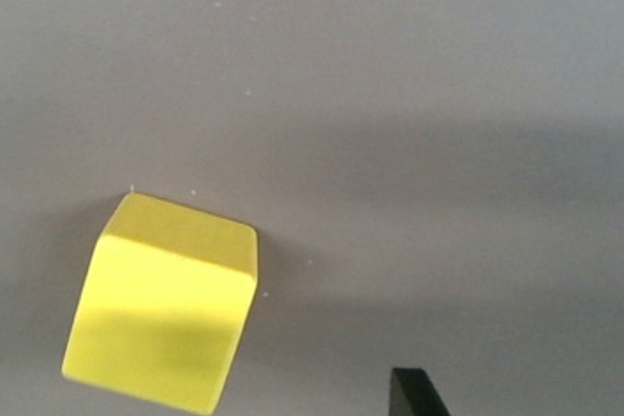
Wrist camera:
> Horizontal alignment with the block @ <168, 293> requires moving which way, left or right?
Compared with the jaws, the block @ <168, 293> is off to the left.
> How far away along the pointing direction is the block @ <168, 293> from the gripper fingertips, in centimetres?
The along-axis distance from the fingertips to the block @ <168, 293> works out to 4.3 cm.
